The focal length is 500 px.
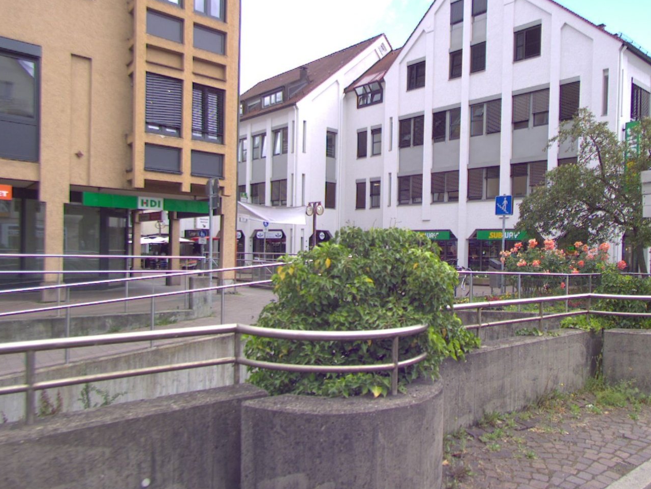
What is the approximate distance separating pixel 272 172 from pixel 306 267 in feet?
104

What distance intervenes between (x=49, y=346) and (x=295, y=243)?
22618 millimetres

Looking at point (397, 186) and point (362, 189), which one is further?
point (362, 189)

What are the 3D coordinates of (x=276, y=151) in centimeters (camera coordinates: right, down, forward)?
(-328, -606, 3495)

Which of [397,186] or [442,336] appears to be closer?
[442,336]

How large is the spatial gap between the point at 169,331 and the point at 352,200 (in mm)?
24730

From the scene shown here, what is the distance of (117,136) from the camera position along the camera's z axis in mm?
14386

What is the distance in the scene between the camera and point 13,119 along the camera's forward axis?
13.1 meters

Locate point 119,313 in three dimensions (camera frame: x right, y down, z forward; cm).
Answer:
(-442, 144, 1126)

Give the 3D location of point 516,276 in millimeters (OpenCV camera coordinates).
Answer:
(5196, 815, 13294)

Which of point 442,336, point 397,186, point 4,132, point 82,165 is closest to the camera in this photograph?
point 442,336

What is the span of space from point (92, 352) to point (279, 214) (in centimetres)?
1713

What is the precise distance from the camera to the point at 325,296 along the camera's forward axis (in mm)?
3193

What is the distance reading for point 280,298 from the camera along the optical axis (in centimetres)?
351

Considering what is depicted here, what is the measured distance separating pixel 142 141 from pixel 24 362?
6.79 m

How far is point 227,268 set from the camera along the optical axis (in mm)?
9816

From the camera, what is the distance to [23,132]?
522 inches

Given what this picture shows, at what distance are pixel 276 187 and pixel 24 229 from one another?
20.1 metres

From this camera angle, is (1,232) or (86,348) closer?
(86,348)

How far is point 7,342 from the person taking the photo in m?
10.1

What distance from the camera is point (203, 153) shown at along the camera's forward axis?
49.9ft

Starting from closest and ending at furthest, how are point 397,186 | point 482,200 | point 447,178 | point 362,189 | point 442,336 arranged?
1. point 442,336
2. point 482,200
3. point 447,178
4. point 397,186
5. point 362,189

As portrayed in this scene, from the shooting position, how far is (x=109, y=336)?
35.1 feet
